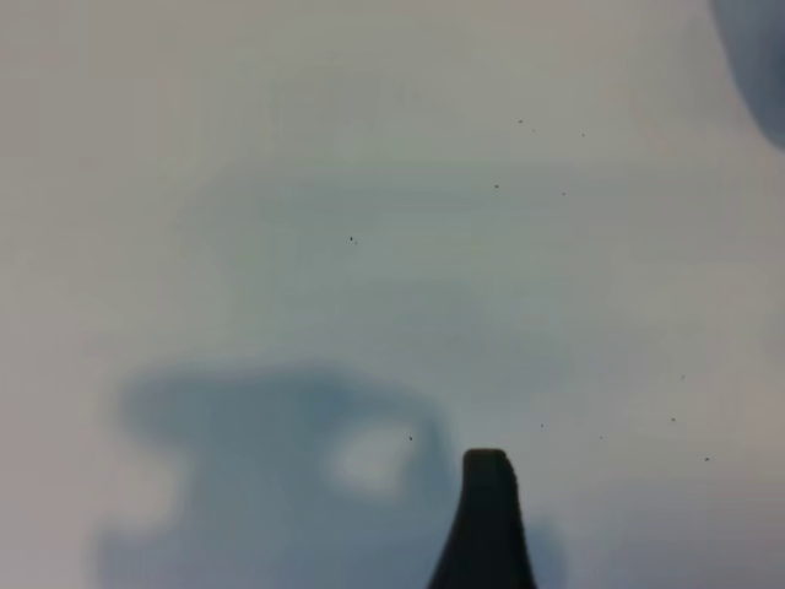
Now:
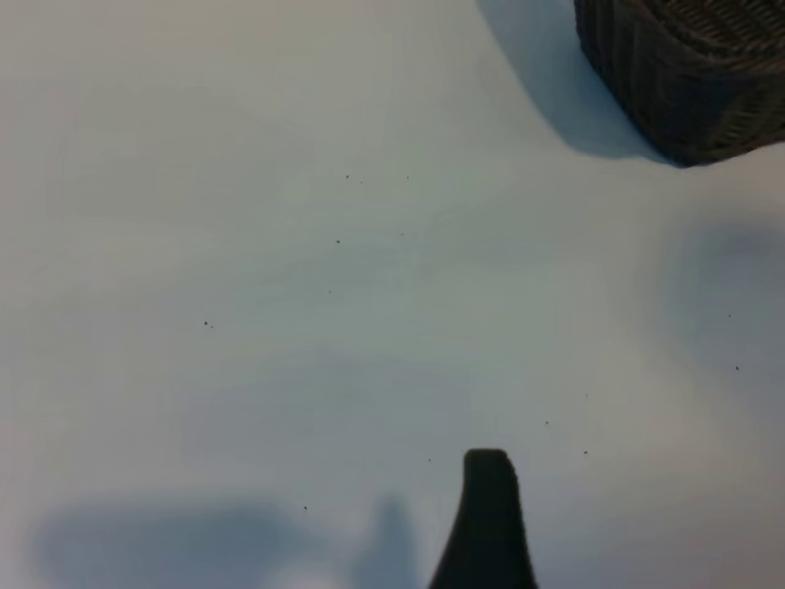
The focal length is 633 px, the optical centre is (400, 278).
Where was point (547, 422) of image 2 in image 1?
[662, 462]
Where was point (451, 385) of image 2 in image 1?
[567, 397]
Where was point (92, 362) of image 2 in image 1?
[225, 287]
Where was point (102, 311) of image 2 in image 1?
[243, 239]
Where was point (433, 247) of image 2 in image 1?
[578, 247]
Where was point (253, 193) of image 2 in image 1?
[405, 153]
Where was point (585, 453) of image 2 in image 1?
[697, 505]
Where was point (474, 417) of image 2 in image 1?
[584, 436]
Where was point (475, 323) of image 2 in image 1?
[606, 338]
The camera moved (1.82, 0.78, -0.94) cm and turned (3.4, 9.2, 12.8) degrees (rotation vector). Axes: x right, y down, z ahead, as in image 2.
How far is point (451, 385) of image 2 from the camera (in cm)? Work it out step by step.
Match in image 1: (567, 397)
Lens distortion: small
Corrected for the turn = (567, 397) rotated by (-3.4, -9.2, -12.8) degrees = (489, 403)
Disparity in x = 489 - 451 = 38 px
Pixels from centre = 489 - 400 = 89 px
Depth = (focal length * move right - pixels from centre * move ahead) / disparity = (633 * 1.82 - 89 * (-0.94)) / 38 = (1152.06 - (-83.66)) / 38 = 1235.72 / 38 = 32.5 cm
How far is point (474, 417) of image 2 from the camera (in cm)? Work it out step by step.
Match in image 1: (584, 436)
Lens distortion: small
Corrected for the turn = (584, 436) rotated by (-3.4, -9.2, -12.8) degrees = (514, 437)
Disparity in x = 514 - 474 = 40 px
Pixels from centre = 514 - 400 = 114 px
Depth = (focal length * move right - pixels from centre * move ahead) / disparity = (633 * 1.82 - 114 * (-0.94)) / 40 = (1152.06 - (-107.16)) / 40 = 1259.22 / 40 = 31.5 cm
